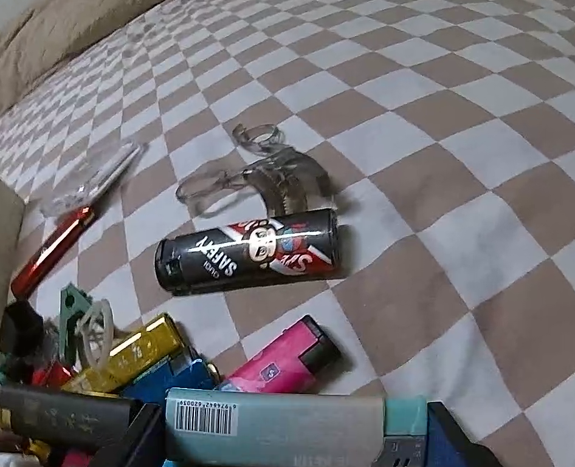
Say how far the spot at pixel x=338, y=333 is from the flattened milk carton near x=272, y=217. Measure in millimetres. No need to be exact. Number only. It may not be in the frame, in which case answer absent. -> absent
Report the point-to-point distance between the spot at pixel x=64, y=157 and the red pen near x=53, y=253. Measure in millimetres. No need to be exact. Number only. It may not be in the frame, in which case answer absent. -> 164
